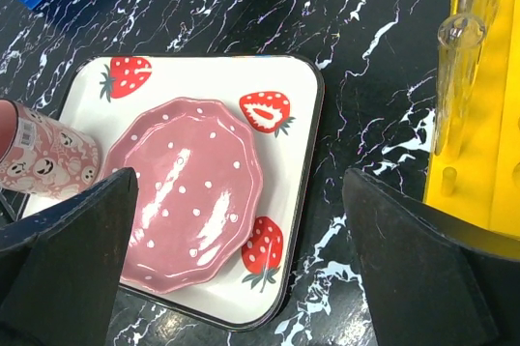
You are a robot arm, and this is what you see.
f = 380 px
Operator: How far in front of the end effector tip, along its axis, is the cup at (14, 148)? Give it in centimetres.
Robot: around 13.4 centimetres
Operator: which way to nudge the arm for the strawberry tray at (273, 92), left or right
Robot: right
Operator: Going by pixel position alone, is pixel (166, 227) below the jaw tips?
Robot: yes
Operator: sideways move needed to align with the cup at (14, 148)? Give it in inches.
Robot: left by 8.4 inches
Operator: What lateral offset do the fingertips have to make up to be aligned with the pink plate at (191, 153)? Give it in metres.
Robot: left by 0.052 metres
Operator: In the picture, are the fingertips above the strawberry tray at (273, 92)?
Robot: no
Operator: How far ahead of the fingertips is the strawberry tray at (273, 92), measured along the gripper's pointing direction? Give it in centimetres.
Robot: around 20.3 centimetres
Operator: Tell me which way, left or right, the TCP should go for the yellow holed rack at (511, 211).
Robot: right
